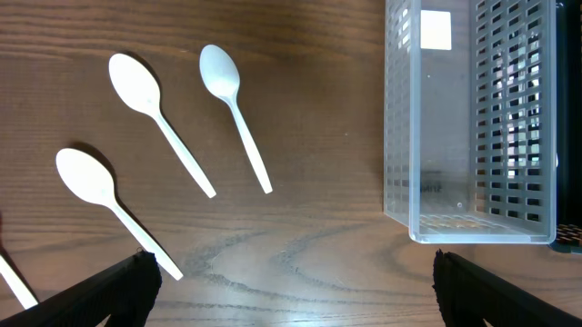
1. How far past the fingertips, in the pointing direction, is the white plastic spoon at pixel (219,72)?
around 9.7 inches
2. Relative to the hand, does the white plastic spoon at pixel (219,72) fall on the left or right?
left
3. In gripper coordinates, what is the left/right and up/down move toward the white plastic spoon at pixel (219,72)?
left: 3.0 inches / up: 0.9 inches
